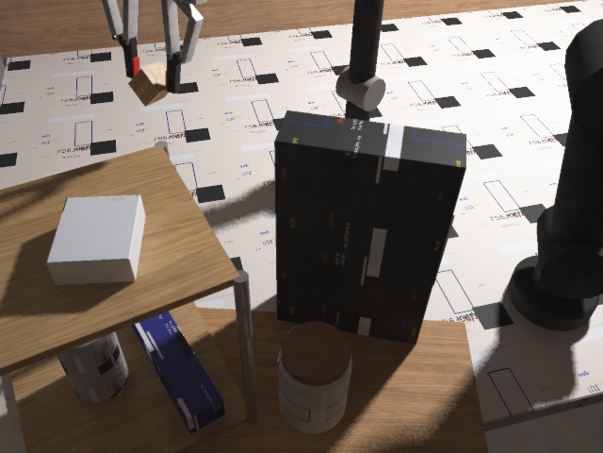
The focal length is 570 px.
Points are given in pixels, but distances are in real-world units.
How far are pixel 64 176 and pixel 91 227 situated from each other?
125mm

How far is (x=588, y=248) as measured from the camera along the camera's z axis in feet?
2.284

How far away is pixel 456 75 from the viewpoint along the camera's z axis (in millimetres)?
1276

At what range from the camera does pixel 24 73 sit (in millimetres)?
1242

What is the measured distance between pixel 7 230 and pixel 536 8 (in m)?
1.467

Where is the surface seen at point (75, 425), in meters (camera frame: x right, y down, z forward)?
(-0.263, 0.231, 0.667)

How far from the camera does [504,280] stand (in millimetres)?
852

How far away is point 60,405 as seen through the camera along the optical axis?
0.685 metres

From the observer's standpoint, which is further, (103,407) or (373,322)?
(373,322)

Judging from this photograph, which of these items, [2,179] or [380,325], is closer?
[380,325]

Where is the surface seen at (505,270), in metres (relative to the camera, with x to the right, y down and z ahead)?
(0.308, 0.066, 0.866)

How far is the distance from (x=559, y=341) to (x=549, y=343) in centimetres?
1.5

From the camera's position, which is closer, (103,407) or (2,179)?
(103,407)

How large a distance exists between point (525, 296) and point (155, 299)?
52.8 centimetres

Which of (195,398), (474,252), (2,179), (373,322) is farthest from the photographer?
(2,179)

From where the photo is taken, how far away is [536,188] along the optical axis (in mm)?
1005

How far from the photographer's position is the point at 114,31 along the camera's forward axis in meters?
0.597

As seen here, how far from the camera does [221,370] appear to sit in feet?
2.372

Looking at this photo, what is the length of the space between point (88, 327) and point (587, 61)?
0.524 m

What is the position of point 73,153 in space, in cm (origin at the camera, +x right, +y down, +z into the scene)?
(-41.7, -13.3, 104.6)

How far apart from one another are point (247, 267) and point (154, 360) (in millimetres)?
218

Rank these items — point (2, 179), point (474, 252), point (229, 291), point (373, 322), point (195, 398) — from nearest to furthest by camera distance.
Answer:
1. point (195, 398)
2. point (373, 322)
3. point (229, 291)
4. point (474, 252)
5. point (2, 179)

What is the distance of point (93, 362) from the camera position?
0.630 metres
